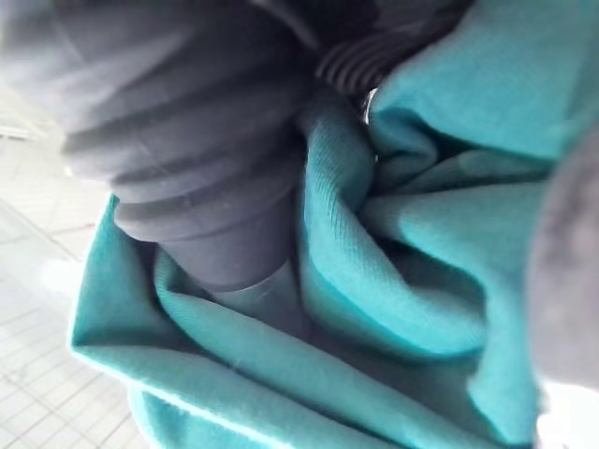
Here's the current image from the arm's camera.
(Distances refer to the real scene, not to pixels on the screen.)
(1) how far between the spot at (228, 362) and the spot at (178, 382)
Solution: 1.2 cm
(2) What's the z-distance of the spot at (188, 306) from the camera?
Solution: 7.0 cm
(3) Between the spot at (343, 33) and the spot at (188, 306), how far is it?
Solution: 7.2 cm
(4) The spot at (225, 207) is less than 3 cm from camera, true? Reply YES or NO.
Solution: NO
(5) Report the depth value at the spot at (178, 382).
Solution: 6.4 cm
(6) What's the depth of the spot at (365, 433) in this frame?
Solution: 6.6 cm
